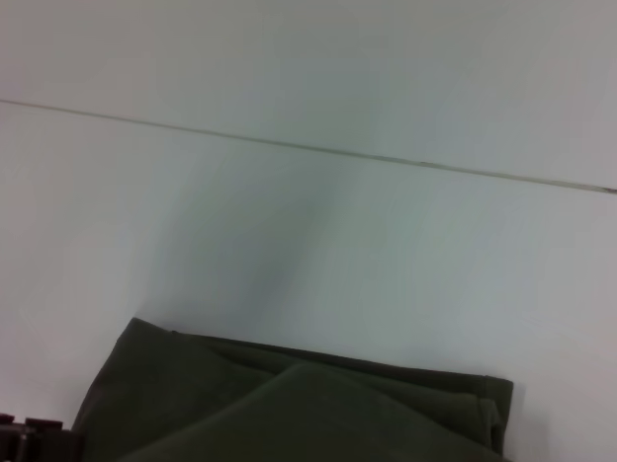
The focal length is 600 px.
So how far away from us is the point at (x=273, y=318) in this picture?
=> Close to 14.3 inches.
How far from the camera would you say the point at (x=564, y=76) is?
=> Estimated at 16.3 inches.
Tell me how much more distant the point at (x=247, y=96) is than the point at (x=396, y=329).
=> My estimate is 6.1 inches.
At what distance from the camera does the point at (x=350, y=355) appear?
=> Looks like 13.2 inches.
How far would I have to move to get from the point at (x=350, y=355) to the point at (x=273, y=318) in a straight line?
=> The distance is about 2.2 inches.
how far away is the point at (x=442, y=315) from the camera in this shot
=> Somewhere near 13.2 inches.
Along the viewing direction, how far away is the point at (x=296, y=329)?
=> It's roughly 14.0 inches from the lens.
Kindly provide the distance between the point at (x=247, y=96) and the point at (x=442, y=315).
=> Somewhere around 10.1 inches.
